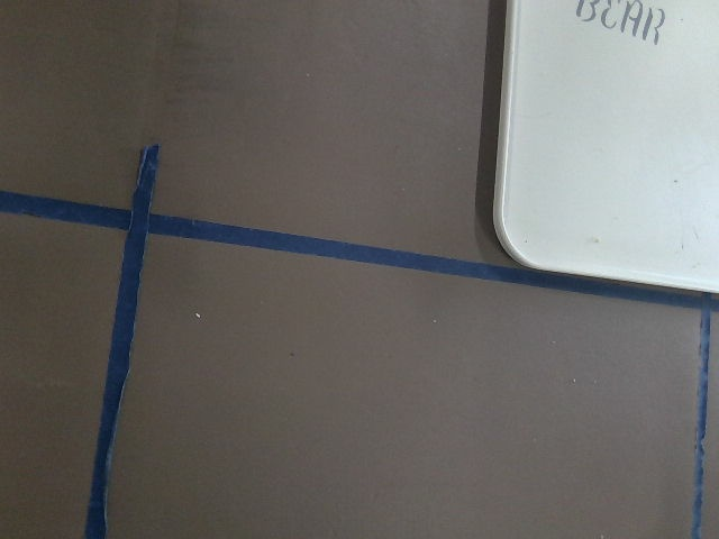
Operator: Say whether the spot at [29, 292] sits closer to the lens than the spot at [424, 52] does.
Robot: yes
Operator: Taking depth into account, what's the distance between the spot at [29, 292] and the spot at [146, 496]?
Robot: That's roughly 11.2 cm.
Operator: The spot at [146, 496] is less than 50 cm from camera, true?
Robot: yes
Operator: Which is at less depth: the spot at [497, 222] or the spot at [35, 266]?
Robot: The spot at [35, 266] is closer.
